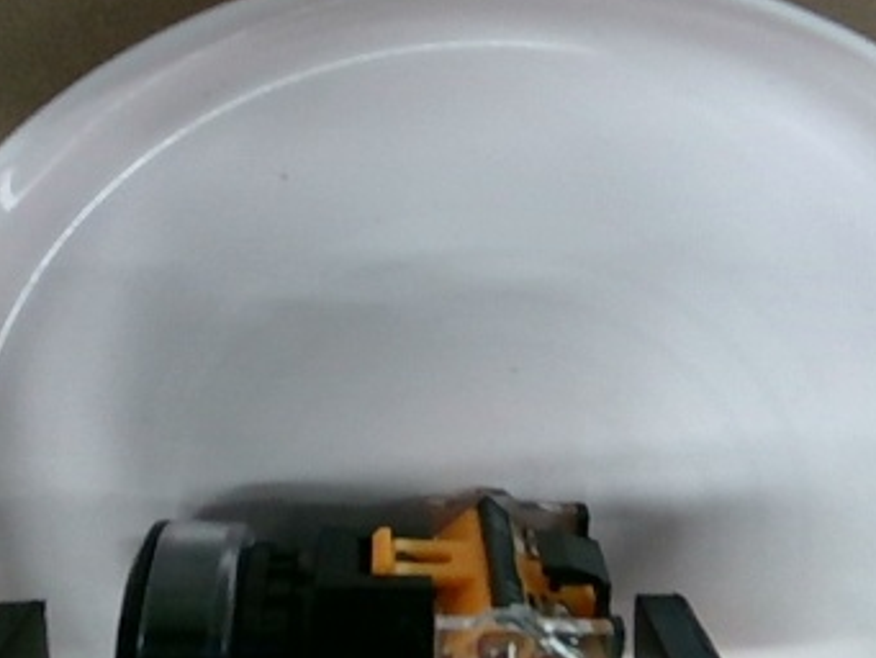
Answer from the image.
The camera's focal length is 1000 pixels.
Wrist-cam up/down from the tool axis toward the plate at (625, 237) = Up.
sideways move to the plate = Right by 41 millimeters.
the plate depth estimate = 136 millimeters.
